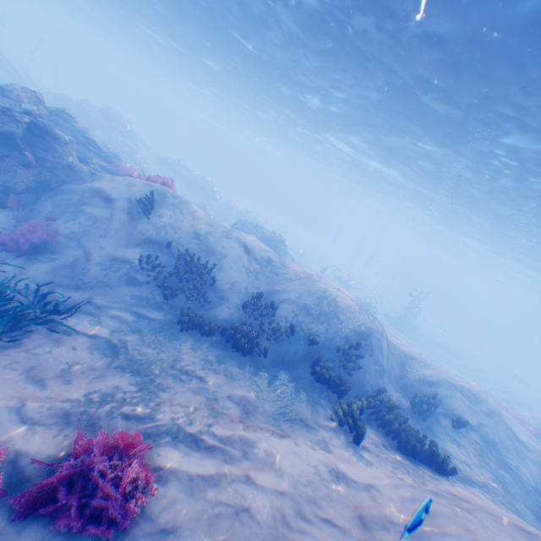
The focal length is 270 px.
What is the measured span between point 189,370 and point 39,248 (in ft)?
22.5

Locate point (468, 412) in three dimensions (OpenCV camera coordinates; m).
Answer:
(7.59, 5.45, 10.35)

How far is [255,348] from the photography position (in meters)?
8.55

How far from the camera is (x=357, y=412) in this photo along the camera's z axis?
7242mm

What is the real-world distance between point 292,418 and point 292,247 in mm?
31881

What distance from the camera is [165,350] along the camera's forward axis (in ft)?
24.4

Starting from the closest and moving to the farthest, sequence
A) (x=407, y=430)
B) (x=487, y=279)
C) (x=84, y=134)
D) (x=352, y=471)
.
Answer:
(x=352, y=471) → (x=407, y=430) → (x=84, y=134) → (x=487, y=279)

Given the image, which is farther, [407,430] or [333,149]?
[333,149]

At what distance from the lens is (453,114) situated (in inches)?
514

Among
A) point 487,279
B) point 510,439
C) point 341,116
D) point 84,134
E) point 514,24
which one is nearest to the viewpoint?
point 514,24

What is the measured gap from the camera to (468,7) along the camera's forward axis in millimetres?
7891

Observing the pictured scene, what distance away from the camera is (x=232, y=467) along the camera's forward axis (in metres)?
4.64

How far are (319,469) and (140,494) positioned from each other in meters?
3.22

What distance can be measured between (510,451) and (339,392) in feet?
25.2

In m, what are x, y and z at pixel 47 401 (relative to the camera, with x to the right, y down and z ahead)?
(-4.10, 2.42, 4.98)

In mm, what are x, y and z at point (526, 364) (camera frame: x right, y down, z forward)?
(54031, 19915, 57156)

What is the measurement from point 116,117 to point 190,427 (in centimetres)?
3248

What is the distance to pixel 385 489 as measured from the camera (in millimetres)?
5219

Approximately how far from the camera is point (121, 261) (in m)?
9.52

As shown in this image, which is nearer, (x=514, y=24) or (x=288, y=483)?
(x=288, y=483)

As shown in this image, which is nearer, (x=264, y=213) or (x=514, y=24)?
(x=514, y=24)

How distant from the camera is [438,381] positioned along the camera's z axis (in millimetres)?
10891

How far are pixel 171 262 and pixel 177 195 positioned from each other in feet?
10.5
